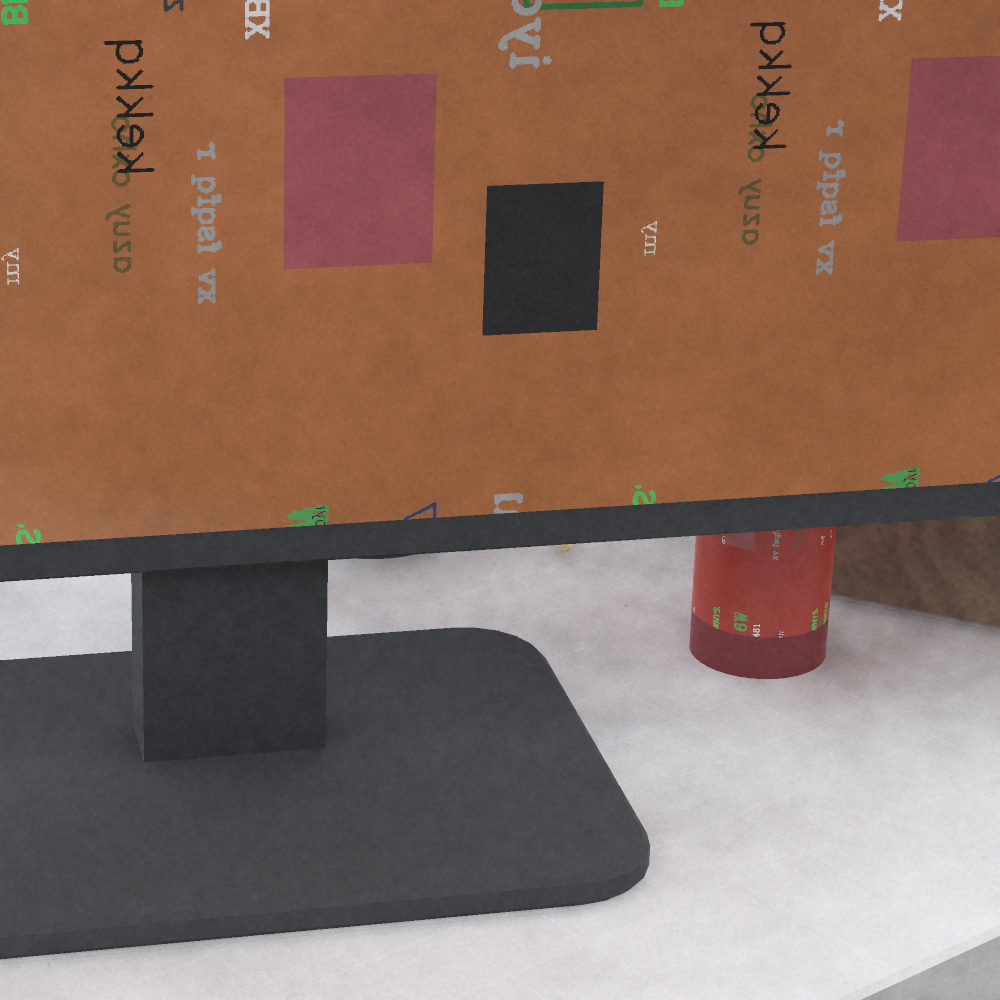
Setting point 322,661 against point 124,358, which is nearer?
point 124,358

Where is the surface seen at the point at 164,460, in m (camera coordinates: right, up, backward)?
(-0.095, 0.011, -0.903)

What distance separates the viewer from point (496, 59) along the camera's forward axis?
2.889ft

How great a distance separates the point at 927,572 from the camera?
1.082 metres

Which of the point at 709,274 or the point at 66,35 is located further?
the point at 709,274

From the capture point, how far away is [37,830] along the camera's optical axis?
909 mm

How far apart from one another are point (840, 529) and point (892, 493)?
0.415 feet

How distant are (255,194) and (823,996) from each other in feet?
0.880

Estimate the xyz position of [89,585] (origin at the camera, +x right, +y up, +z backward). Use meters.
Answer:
(-0.141, -0.029, -1.090)

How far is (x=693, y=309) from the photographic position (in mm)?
924

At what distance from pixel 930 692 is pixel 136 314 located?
0.306 metres

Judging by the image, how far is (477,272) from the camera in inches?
35.57

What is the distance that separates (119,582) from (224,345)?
0.218 m

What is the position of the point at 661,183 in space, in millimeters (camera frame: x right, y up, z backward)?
(46, 90, -906)

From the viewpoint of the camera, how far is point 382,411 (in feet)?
2.996

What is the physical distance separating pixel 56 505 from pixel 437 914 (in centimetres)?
15.8

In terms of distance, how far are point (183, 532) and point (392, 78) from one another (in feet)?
0.473

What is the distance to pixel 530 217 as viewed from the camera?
901mm

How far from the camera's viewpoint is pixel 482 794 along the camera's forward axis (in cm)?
93.8

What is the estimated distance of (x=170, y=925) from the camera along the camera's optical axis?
2.850 ft
